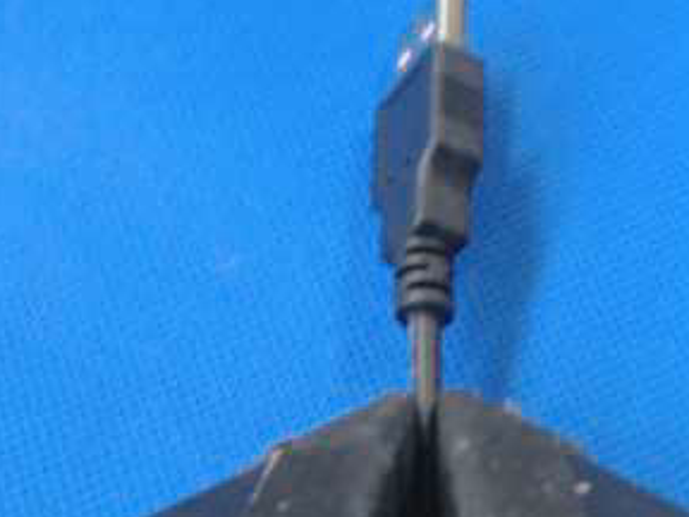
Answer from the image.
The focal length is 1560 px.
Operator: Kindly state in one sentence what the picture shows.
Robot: The picture shows a black cable connector with a metal tip, positioned at the end of a dark gripper against a blue textured surface.
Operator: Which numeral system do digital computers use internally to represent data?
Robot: The binary system.
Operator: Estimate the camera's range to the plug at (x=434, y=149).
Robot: 16.8 centimeters
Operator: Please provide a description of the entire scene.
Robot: A black cable connector with a metal tip points towards the top of the picture, with its cable running down between two dark gripper fingers at the bottom edge. The background is a bright blue, finely textured surface. The image is somewhat blurry, and a soft shadow lies to the right of the connector.
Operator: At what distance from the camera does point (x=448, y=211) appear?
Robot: 16.7 centimeters
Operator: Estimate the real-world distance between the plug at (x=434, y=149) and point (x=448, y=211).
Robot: 0.7 centimeters
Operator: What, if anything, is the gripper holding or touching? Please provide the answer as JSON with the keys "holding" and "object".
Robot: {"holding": true, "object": "black cable with a connector at its end"}
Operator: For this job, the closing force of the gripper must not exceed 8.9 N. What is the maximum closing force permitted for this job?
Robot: The maximum permitted closing force is 8.9 N.
